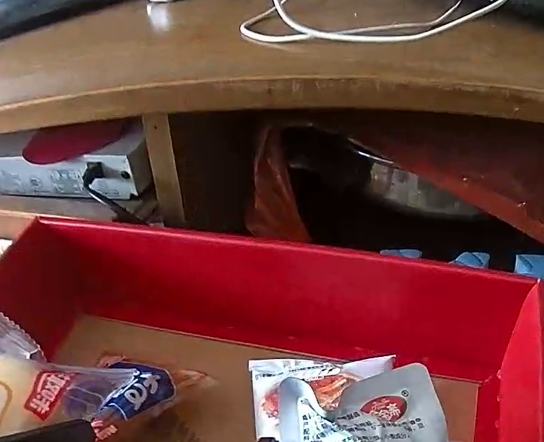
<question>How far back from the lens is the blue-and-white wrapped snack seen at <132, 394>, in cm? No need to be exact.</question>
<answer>It's roughly 23 cm from the lens.</answer>
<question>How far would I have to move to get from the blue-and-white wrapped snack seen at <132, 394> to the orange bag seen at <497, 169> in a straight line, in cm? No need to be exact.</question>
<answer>I get 27 cm.</answer>
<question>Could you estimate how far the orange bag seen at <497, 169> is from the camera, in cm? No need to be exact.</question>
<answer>Estimated at 34 cm.</answer>
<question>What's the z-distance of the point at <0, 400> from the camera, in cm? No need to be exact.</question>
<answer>Close to 14 cm.</answer>
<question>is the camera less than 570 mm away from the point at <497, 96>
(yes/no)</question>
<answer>yes</answer>
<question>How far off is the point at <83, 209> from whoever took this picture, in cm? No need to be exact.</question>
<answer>The point at <83, 209> sits about 35 cm away.</answer>
